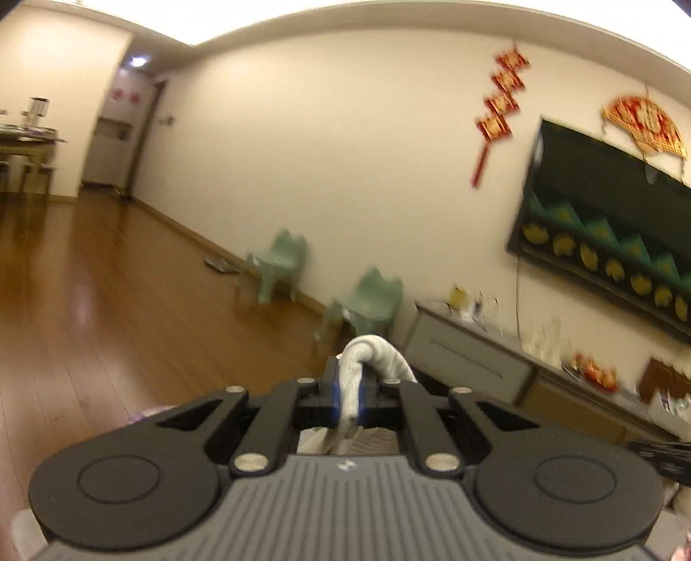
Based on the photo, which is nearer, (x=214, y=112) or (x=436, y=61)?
(x=436, y=61)

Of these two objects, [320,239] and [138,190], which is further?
[138,190]

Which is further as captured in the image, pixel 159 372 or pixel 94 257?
pixel 94 257

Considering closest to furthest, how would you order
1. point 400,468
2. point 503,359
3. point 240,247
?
point 400,468 → point 503,359 → point 240,247

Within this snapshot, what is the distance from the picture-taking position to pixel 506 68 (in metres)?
1.477

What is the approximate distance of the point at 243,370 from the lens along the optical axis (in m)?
1.296

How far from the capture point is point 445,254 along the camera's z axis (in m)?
1.719

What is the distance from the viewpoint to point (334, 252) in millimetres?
2079

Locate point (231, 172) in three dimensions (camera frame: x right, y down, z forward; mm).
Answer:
(-1044, -1084, 2606)

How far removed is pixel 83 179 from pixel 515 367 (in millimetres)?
5272

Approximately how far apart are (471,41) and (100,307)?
2.760m

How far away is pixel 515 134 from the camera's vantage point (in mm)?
1500

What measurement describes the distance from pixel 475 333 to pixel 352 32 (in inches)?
98.50

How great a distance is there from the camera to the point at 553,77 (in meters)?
1.331

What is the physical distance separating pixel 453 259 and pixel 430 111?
3.143ft

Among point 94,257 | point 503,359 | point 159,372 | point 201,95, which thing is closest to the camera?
point 159,372

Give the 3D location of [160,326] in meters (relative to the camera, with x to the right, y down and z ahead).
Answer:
(-0.894, 0.154, 1.342)

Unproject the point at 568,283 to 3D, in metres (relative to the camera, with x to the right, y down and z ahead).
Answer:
(1.135, -0.055, 1.377)

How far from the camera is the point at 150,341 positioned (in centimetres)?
121.0

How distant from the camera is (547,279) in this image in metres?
1.439

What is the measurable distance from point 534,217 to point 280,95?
2238 millimetres

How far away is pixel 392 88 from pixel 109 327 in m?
2.196

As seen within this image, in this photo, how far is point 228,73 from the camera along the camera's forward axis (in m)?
2.769
